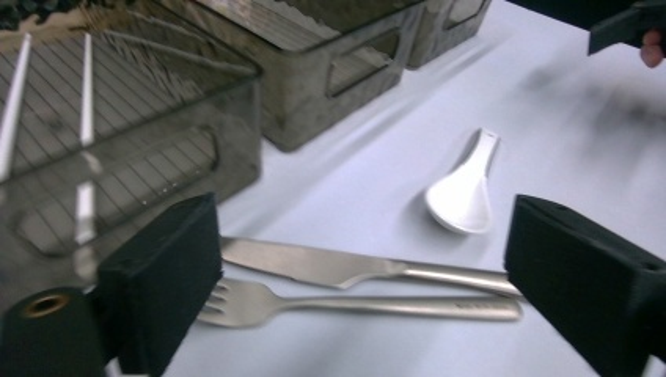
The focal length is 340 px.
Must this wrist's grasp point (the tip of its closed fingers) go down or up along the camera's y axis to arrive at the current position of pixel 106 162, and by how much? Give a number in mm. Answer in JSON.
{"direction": "up", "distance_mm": 18}

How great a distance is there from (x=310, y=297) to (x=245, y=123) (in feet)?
0.32

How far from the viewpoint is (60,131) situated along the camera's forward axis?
23.0 cm

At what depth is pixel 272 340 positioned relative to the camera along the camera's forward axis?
0.16m

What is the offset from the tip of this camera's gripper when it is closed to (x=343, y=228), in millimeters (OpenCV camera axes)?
(-3, 17, 95)

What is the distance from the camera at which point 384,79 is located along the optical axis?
289 millimetres

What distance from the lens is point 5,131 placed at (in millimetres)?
224

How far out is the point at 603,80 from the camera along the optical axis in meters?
0.38

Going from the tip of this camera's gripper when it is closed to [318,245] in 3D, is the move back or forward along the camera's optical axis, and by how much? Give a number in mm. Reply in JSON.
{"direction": "forward", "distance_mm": 86}

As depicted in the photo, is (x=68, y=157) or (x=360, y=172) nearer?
(x=68, y=157)

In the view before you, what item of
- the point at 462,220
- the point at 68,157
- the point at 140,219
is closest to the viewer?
the point at 68,157

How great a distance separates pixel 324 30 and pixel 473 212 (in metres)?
0.26

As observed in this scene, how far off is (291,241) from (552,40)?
43.5cm

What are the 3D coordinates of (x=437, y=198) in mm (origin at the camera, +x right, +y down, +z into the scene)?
(66, 6, 215)

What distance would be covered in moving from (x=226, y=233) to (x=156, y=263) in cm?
13.6

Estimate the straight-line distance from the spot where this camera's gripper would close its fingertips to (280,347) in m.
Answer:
0.09

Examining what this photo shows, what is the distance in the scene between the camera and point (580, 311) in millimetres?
71

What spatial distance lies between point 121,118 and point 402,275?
222 millimetres

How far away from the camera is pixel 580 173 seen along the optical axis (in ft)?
0.89

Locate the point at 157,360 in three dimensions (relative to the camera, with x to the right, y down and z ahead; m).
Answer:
(-0.034, 0.033, 0.066)

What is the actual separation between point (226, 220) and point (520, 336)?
0.570ft

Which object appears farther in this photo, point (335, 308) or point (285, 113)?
point (285, 113)

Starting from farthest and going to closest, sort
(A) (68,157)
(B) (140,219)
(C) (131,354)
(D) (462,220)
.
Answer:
(D) (462,220)
(B) (140,219)
(A) (68,157)
(C) (131,354)

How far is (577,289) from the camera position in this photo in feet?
0.23

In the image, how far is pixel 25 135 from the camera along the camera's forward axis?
224 millimetres

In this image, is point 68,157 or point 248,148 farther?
point 248,148

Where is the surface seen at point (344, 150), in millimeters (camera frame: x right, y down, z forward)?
(9, -29, 255)
